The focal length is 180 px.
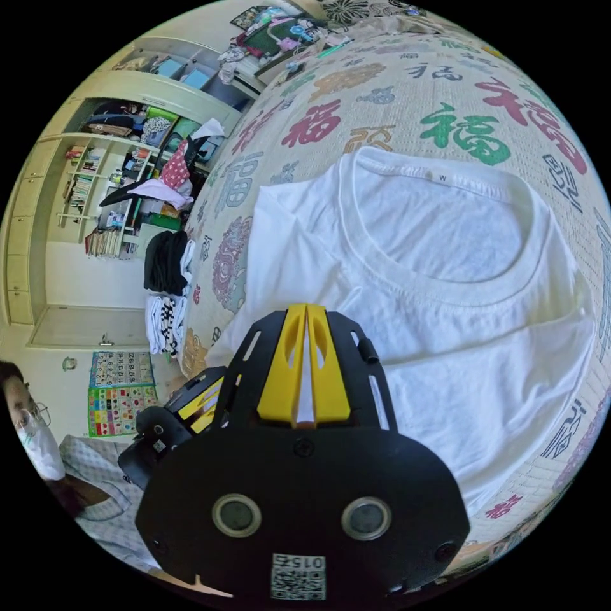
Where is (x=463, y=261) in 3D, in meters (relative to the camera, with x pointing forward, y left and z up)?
(0.094, -0.109, 0.035)

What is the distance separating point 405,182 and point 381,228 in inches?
1.94

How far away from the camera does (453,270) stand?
9.9 centimetres

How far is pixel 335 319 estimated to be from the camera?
0.106 m

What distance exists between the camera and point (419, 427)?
10.7 centimetres

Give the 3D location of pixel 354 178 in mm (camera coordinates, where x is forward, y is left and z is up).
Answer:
(146, -47, 130)

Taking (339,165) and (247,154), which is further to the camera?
(247,154)

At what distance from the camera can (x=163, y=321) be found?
16.66 inches

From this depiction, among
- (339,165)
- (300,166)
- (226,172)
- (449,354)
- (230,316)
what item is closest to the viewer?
(449,354)

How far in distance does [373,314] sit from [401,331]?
2.6 centimetres

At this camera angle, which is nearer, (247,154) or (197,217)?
(247,154)

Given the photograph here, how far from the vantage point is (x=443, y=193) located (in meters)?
0.098

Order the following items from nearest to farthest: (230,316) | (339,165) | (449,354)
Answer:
(449,354), (339,165), (230,316)

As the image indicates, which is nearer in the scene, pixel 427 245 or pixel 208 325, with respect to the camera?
pixel 427 245

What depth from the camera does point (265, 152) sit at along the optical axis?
263 mm

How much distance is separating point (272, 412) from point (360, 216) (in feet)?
0.533

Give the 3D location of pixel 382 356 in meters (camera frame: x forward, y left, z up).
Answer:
(0.134, -0.060, -0.036)

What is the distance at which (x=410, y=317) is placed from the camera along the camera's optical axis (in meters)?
0.118

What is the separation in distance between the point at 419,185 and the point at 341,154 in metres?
0.109

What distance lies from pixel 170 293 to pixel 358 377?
1.767ft

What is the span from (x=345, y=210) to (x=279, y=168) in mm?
171

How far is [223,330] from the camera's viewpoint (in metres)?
0.289

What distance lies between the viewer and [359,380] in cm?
7.1
